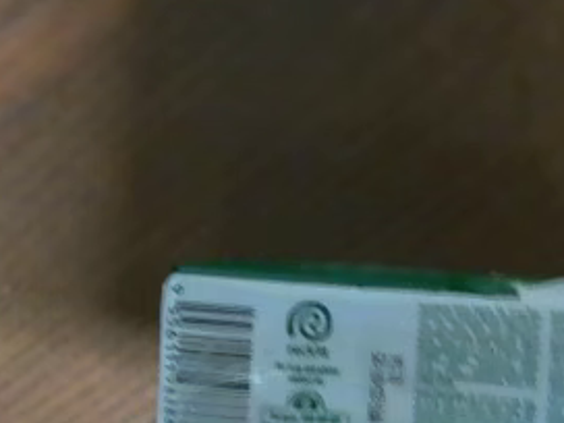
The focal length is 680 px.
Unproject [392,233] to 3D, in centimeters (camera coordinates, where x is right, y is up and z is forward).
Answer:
(2.3, -0.5, 13.7)

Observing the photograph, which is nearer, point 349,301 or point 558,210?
point 349,301

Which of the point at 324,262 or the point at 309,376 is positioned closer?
the point at 309,376

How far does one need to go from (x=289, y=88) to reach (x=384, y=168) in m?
0.03

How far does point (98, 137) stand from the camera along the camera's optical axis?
0.504 feet

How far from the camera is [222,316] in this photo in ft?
0.36

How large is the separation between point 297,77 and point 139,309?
0.200ft

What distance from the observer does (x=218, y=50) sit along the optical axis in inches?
5.82

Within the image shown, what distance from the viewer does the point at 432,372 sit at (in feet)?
0.33

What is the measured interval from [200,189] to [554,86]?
76mm

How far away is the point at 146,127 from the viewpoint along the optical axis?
0.15m

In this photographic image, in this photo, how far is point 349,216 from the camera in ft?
0.46

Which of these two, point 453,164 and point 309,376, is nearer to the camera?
point 309,376

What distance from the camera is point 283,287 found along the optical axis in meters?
0.11

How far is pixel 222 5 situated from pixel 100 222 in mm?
54

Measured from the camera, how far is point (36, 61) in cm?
15.8

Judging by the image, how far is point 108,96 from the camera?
15.3 cm

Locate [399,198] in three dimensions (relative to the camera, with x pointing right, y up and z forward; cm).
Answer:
(2.4, 0.3, 13.7)

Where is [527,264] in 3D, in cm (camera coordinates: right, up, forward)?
(4.9, -1.1, 13.0)

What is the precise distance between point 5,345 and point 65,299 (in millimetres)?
19

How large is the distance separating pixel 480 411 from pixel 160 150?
8.8 centimetres
